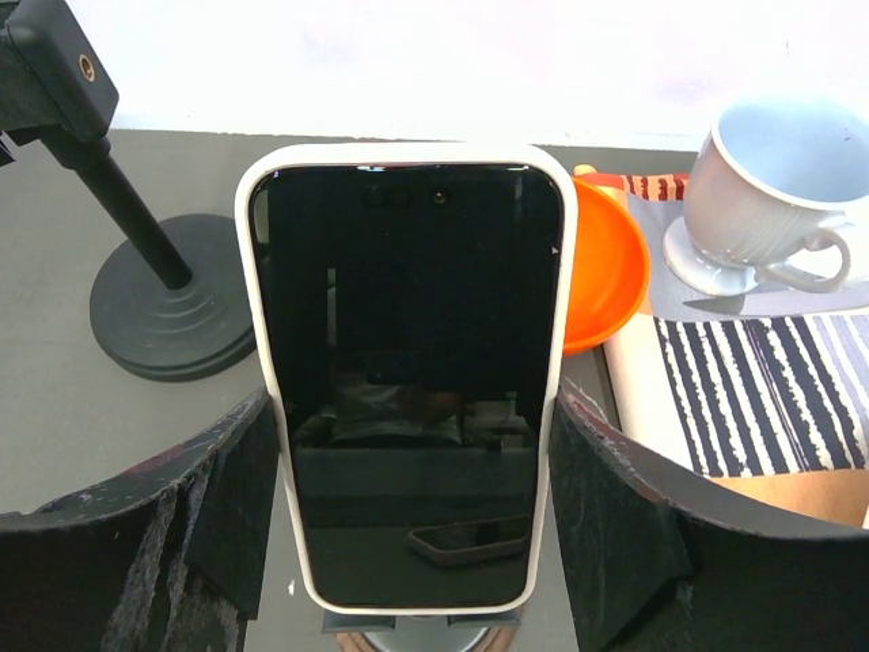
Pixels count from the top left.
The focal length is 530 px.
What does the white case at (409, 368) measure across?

approximately 7.5 centimeters

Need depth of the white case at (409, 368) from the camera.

approximately 13.6 centimeters

